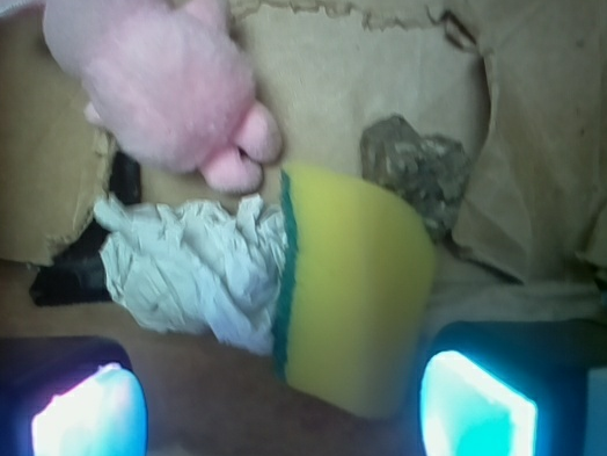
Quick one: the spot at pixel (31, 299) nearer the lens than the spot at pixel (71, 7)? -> No.
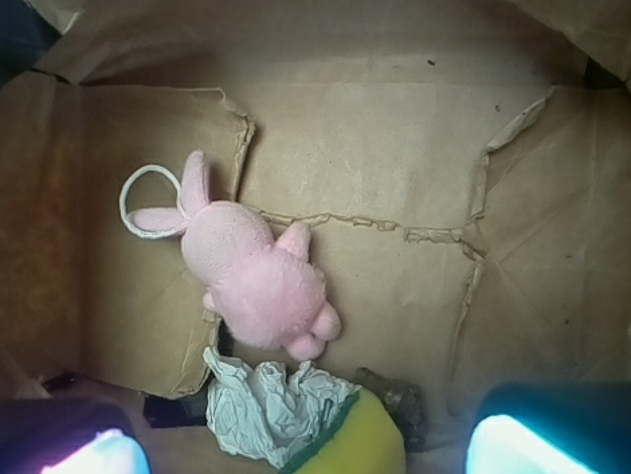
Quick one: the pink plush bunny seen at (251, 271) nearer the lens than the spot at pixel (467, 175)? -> Yes.
